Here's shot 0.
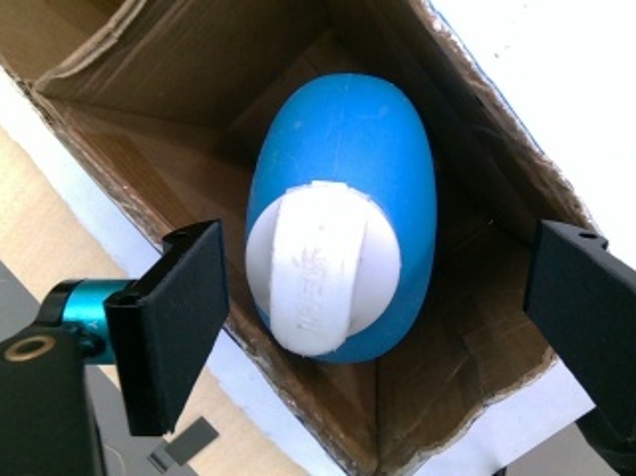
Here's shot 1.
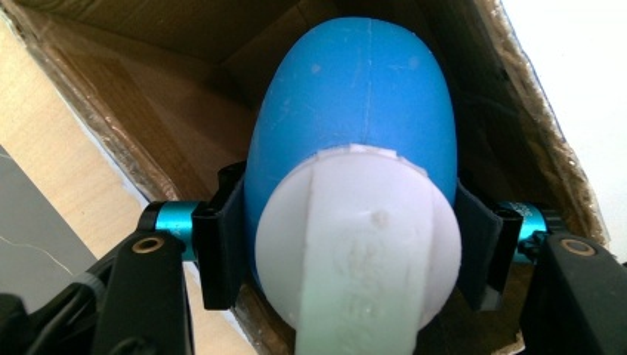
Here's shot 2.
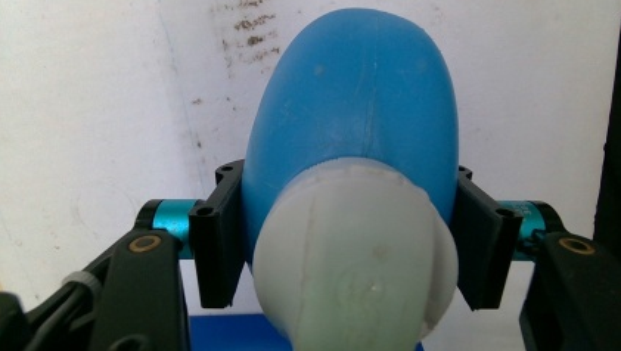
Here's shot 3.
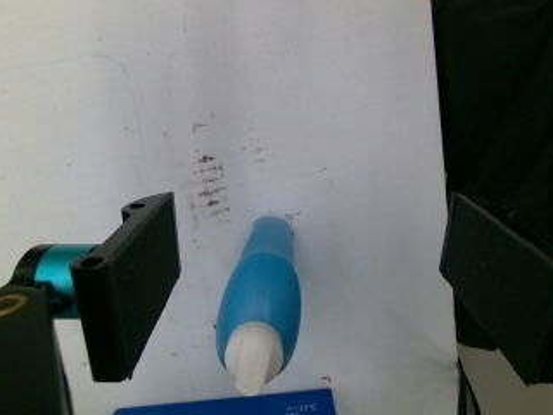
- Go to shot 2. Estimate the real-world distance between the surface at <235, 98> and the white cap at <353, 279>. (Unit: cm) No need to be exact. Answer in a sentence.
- The distance from the surface at <235, 98> to the white cap at <353, 279> is 20 cm.
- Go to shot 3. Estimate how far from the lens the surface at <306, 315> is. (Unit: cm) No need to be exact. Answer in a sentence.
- The z-distance from the camera to the surface at <306, 315> is 41 cm.
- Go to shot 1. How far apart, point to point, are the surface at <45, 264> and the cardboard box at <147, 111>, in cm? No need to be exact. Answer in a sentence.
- The vector from the surface at <45, 264> to the cardboard box at <147, 111> has a length of 134 cm.
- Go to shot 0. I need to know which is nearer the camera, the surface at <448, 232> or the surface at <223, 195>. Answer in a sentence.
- Comparing the surface at <448, 232> with the surface at <223, 195>, the nearer to the camera is the surface at <223, 195>.
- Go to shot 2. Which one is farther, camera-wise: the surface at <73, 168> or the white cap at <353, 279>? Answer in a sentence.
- Of the surface at <73, 168> and the white cap at <353, 279>, the one farther from the camera is the surface at <73, 168>.
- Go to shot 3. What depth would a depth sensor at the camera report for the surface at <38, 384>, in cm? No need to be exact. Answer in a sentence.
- The depth of the surface at <38, 384> is 5 cm.
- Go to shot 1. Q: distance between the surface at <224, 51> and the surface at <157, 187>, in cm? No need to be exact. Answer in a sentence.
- From the surface at <224, 51> to the surface at <157, 187> it is 15 cm.
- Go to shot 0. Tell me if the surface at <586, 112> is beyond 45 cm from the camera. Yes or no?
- No
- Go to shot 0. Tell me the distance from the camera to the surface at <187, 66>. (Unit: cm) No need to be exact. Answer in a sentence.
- The distance between the lens and the surface at <187, 66> is 17 cm.
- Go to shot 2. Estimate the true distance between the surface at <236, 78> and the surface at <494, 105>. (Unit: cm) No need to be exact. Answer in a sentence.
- The segment joining the surface at <236, 78> and the surface at <494, 105> has a length of 18 cm.
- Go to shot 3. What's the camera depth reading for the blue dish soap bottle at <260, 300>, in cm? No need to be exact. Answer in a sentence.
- The image puts the blue dish soap bottle at <260, 300> at a depth of 23 cm.
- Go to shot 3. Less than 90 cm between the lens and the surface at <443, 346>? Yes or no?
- Yes
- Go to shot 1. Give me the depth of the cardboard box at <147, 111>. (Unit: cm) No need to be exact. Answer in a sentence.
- The image puts the cardboard box at <147, 111> at a depth of 10 cm.
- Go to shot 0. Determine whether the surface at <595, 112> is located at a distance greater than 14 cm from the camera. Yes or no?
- Yes
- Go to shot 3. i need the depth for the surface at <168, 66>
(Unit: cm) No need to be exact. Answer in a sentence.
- The surface at <168, 66> has a depth from the camera of 37 cm.
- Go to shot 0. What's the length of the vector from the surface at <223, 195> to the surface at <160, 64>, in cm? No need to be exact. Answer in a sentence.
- The vector from the surface at <223, 195> to the surface at <160, 64> has a length of 6 cm.
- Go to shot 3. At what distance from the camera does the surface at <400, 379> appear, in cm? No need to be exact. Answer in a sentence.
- Measured from the camera, the surface at <400, 379> is 42 cm away.
